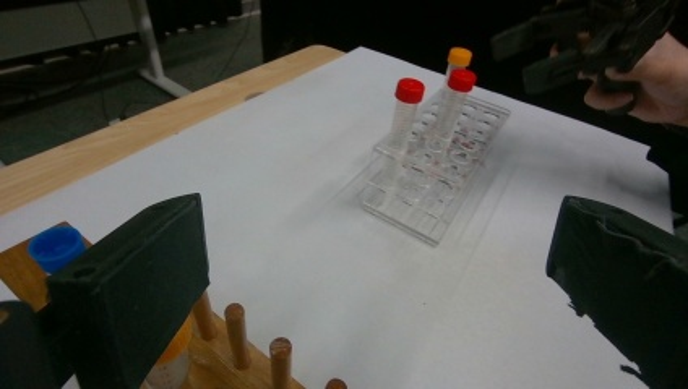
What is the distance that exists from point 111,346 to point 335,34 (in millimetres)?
1432

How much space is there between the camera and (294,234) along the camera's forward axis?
308 mm

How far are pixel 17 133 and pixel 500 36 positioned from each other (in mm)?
1727

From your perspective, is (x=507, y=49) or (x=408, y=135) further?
(x=507, y=49)

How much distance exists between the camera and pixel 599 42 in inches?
10.92

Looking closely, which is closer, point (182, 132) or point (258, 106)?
point (182, 132)

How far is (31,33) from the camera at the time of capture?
1296 mm

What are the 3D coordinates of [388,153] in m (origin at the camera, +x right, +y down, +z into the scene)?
(0.036, -0.034, 0.289)

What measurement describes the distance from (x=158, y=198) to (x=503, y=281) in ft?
1.027

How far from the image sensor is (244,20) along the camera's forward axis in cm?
252.6

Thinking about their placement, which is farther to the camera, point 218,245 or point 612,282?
point 218,245

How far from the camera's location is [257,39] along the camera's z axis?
2276 millimetres

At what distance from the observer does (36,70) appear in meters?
1.689

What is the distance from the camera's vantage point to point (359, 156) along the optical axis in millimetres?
403

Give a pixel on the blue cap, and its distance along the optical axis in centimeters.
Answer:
(57, 247), 13.4 centimeters

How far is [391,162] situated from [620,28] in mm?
210

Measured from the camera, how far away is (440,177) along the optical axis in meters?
0.273

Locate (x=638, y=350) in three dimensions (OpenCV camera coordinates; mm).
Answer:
(54, 29, 65)
